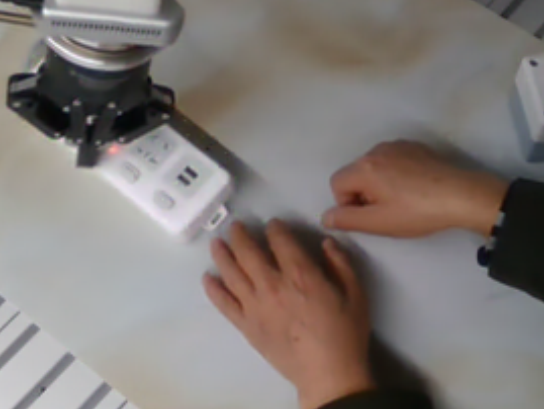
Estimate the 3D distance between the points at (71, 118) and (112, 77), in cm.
10.9
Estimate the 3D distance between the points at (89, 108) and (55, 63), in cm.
5.5
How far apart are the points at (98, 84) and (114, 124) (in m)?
0.080
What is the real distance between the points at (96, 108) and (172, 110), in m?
0.058
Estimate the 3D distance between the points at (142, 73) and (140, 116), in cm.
9.8
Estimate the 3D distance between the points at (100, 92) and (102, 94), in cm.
0.3
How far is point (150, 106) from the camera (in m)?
0.746
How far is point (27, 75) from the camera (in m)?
0.713
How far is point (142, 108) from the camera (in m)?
0.758
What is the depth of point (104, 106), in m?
0.720
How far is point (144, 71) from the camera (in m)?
0.672
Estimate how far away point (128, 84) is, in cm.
66.6
